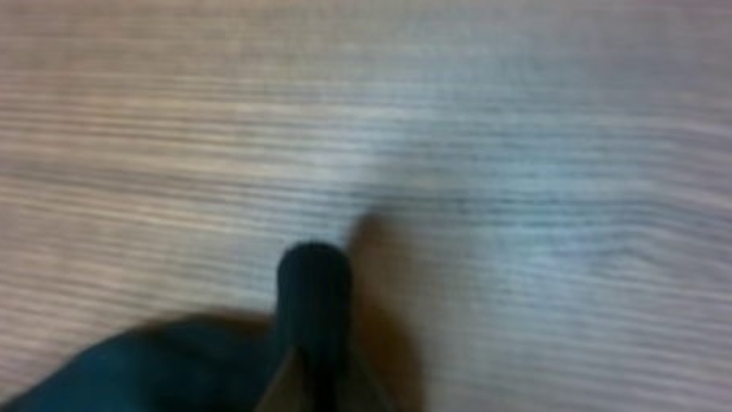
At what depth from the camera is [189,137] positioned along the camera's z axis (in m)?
0.182

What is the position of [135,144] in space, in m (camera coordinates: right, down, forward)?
(-0.085, -0.023, 0.185)

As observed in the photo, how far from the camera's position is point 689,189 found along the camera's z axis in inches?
6.39

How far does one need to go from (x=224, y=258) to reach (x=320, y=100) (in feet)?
0.209

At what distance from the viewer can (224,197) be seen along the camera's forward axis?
179 millimetres

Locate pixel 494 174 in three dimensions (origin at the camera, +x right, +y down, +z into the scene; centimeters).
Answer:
(4.0, -1.0, 16.9)

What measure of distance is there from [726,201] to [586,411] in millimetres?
74

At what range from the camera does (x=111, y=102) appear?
0.611ft

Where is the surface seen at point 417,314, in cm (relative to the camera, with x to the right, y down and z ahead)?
(1.6, 3.4, 17.0)

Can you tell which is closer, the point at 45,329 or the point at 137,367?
the point at 137,367

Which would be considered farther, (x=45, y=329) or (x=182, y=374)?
(x=45, y=329)

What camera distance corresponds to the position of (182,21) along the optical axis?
0.184 m

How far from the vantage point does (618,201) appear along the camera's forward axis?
0.540 ft

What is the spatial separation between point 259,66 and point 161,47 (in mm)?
39

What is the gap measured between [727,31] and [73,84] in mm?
222

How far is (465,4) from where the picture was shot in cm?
17.2

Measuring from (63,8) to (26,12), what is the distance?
0.055 feet

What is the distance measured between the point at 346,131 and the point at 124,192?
84mm

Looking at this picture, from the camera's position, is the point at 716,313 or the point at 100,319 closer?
the point at 716,313

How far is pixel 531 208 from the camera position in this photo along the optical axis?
0.549 feet

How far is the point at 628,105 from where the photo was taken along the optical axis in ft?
0.542
